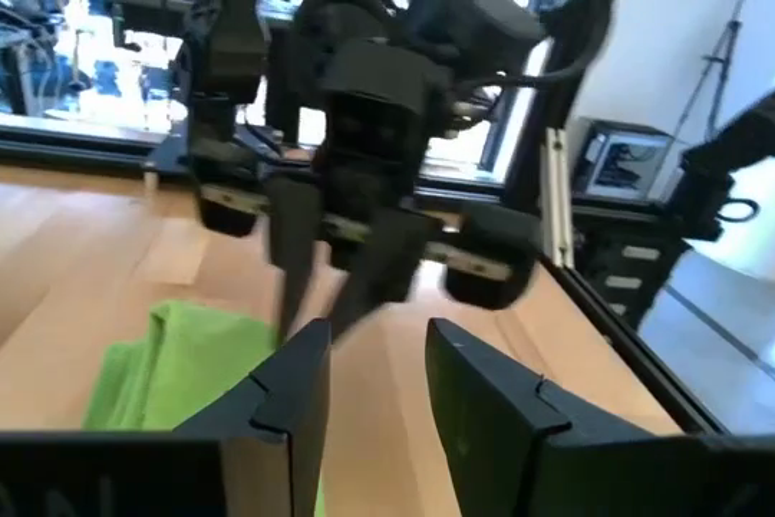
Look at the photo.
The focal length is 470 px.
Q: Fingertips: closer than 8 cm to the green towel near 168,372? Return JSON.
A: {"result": false}
